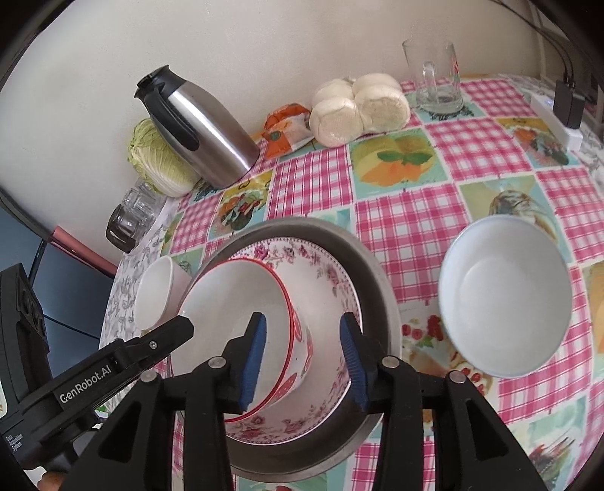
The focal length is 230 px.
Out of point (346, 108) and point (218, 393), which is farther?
point (346, 108)

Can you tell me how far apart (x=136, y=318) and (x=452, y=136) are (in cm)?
52.5

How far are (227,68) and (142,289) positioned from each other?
47.4 cm

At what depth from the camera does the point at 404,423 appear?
0.05 meters

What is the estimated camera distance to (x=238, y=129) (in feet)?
1.23

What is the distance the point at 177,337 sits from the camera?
0.14 m

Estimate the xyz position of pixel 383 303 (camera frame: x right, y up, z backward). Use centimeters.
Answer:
(5.3, -2.8, -13.9)

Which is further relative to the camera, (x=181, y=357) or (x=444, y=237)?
(x=444, y=237)

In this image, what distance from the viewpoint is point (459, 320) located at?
0.441ft

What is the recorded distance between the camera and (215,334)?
7.27 inches

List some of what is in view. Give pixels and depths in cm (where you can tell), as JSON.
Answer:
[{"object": "glass mug", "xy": [434, 79]}, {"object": "round metal pan", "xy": [378, 287], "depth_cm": 14.6}, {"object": "round white bowl", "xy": [502, 298]}, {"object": "red-rimmed white bowl", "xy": [227, 298], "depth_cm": 18.3}, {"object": "squarish white bowl", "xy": [154, 298], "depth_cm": 32.6}, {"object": "floral plate", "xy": [321, 280], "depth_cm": 19.4}]

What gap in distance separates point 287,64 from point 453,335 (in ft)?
1.74

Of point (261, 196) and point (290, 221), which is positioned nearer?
point (290, 221)

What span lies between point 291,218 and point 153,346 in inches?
6.33

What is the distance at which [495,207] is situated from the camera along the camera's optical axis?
0.568 feet

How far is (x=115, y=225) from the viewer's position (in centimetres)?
49.8

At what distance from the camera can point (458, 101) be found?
0.764 ft

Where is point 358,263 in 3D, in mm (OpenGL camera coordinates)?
(41, -3, -162)
